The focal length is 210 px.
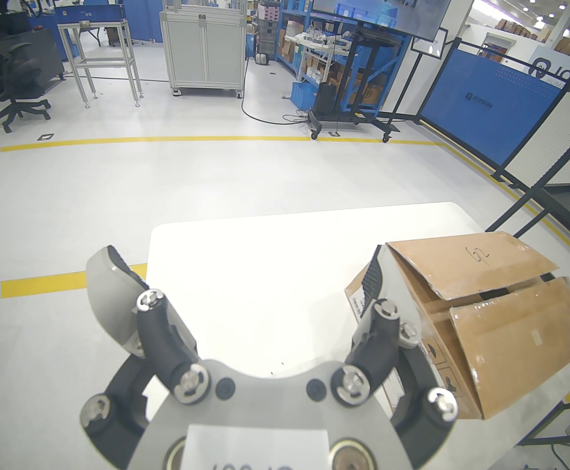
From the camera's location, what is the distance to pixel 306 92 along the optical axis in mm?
2731

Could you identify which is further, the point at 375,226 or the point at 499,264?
the point at 375,226

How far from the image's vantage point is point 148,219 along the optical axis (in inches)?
51.56

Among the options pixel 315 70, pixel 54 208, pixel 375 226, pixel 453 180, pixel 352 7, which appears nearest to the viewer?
pixel 375 226

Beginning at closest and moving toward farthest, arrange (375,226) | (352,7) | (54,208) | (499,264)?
1. (499,264)
2. (375,226)
3. (54,208)
4. (352,7)

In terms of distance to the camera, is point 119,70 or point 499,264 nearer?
point 499,264

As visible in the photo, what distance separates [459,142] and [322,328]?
373.7 cm

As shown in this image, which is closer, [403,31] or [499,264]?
[499,264]

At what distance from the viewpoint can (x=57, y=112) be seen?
2107mm

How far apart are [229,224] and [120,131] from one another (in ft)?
7.30

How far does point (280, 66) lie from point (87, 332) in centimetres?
601.5

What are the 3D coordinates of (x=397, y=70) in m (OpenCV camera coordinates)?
(1.631, -2.189, 2.628)

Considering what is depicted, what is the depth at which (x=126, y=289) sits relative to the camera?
84 mm

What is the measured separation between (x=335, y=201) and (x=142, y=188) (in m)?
1.43

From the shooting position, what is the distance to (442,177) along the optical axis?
2213 millimetres

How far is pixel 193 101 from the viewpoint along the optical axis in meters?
2.67

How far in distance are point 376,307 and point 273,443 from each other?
6.1 centimetres

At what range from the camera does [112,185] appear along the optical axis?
146.8 centimetres

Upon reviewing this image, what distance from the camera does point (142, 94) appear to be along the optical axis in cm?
258.0

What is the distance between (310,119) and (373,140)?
0.84 meters

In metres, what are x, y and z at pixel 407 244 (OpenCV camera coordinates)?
(0.214, 0.009, 0.332)

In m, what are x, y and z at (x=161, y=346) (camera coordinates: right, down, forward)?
(-0.040, 0.038, 0.074)

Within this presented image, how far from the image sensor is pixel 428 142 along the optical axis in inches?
110.63
